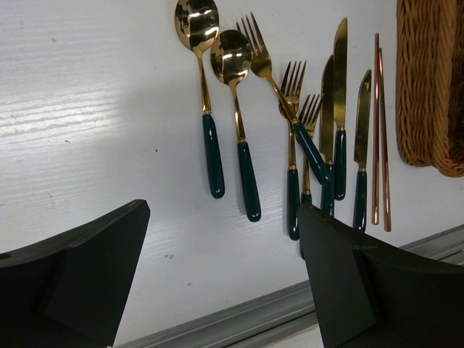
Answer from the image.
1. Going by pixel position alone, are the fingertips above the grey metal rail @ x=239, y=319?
Yes.
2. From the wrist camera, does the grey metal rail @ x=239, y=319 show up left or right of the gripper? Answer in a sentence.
For alignment with the grey metal rail @ x=239, y=319, the direction of travel is right.
